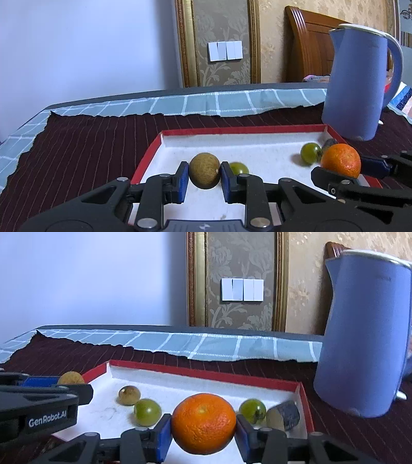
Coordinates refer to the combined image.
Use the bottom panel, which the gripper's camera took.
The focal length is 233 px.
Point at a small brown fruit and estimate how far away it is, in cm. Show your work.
Pixel: (129, 394)
Opposite edges: (129, 385), (129, 406)
Size in pixels = 406 - 385 = 21 px
Actual size ≈ 2.8 cm
Distance from the camera = focal length × actual size / size in pixels = 233 × 2.8 / 21 = 31.1 cm
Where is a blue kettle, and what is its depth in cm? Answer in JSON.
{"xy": [366, 333], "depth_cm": 25.2}
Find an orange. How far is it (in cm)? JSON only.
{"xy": [203, 423], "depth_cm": 12.2}
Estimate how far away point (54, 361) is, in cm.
46.1
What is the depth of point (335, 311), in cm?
29.8
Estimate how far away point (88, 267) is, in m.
0.88
